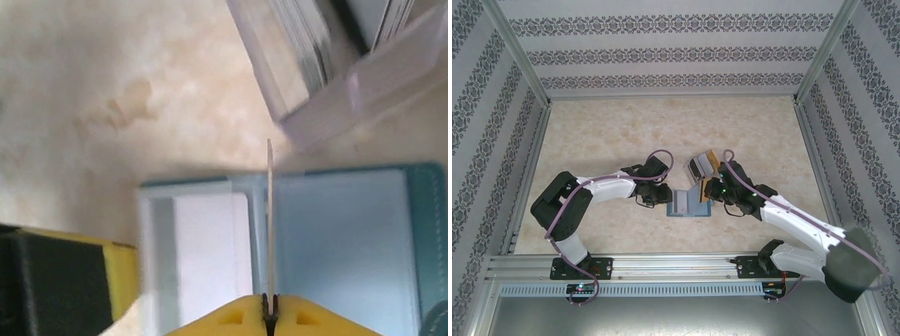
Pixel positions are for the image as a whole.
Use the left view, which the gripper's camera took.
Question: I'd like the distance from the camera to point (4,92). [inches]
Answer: Roughly 13.9 inches

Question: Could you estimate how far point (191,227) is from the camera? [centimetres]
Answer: Roughly 22.7 centimetres

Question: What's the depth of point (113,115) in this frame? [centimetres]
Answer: Roughly 27.2 centimetres

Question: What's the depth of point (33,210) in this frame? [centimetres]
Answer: Roughly 32.6 centimetres

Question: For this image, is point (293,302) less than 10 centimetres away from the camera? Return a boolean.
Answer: True

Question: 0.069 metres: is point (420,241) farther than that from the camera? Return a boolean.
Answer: True

